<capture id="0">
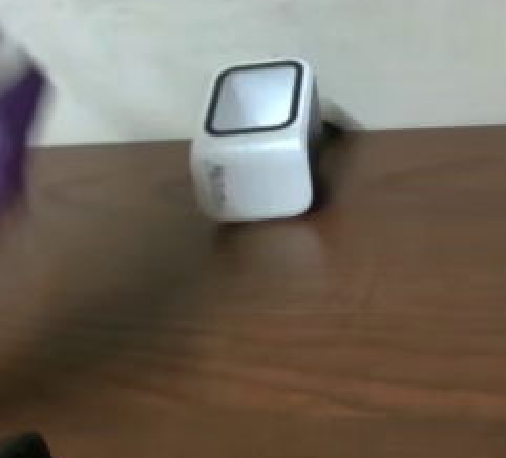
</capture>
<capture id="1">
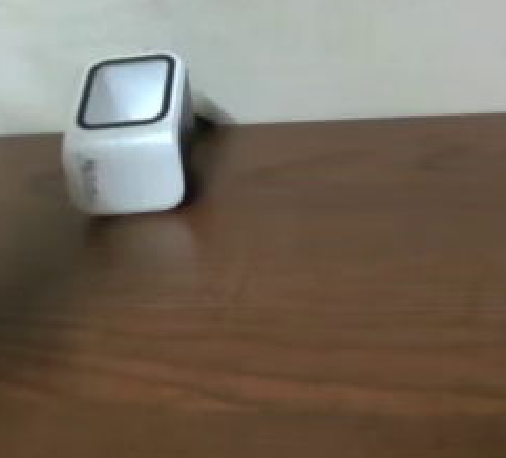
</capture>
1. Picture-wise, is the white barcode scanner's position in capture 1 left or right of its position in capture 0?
left
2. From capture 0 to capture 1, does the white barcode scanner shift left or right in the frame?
left
